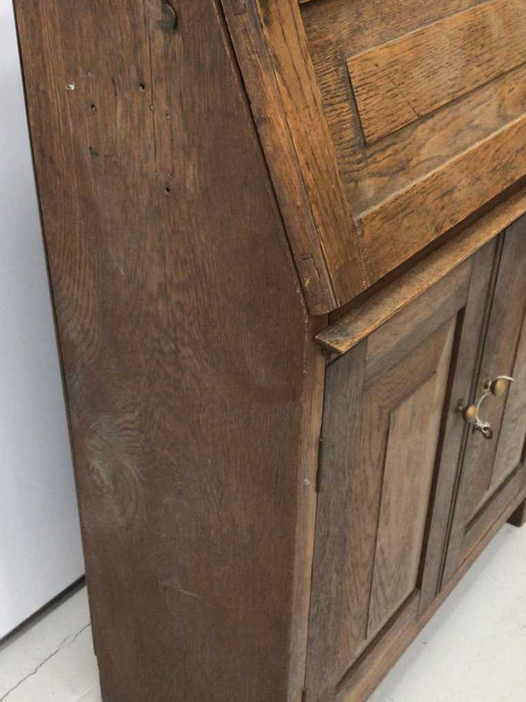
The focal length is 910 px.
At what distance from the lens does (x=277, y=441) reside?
1.04 meters

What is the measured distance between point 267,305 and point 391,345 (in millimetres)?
255

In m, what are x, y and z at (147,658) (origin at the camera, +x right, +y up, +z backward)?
(-0.19, -0.49, -1.45)

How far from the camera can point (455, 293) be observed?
1274 millimetres

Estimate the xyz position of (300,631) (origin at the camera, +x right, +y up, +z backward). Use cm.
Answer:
(5, -37, -120)

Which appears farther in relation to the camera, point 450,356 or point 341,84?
point 450,356

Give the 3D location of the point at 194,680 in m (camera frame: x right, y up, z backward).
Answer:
(-0.11, -0.51, -1.39)

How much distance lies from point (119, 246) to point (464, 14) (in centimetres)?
51

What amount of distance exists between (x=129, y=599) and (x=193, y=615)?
0.14 m

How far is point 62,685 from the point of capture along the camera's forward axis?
1710mm

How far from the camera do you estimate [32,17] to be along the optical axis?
1011mm

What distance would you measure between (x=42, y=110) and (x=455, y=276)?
58 cm

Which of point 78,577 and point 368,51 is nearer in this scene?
point 368,51

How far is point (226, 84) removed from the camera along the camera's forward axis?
2.80 feet

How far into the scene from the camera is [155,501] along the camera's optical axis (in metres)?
1.26

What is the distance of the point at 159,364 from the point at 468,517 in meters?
0.85

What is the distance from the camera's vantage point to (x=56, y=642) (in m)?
1.79

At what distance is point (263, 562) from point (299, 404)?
266 millimetres

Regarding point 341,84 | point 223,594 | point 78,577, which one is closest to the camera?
point 341,84

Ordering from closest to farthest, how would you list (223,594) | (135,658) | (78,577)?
1. (223,594)
2. (135,658)
3. (78,577)

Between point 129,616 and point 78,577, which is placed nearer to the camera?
point 129,616

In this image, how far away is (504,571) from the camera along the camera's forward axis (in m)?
1.99

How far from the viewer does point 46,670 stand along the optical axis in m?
1.74
